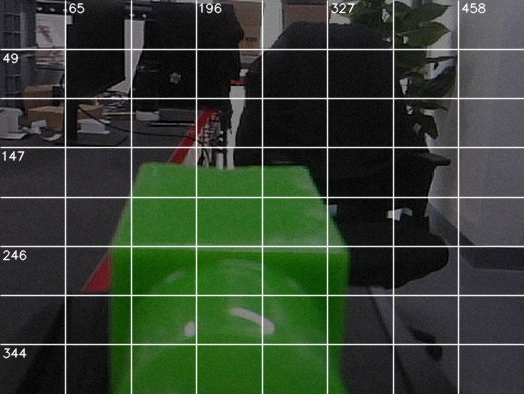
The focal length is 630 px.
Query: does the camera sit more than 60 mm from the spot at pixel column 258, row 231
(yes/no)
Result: Yes
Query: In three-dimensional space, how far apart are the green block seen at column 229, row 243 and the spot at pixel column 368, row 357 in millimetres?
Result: 25 mm
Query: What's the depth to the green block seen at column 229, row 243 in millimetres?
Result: 85 mm
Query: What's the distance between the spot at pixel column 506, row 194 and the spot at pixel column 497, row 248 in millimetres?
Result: 251 mm
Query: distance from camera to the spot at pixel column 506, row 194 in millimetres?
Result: 2920 mm
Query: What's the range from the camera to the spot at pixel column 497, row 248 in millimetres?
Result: 2981 mm
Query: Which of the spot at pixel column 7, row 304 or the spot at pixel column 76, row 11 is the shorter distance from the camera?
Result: The spot at pixel column 7, row 304
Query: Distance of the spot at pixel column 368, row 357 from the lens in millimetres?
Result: 91 mm
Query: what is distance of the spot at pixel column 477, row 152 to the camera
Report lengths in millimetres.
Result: 2994 mm
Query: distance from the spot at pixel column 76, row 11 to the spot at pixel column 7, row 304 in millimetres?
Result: 885 mm
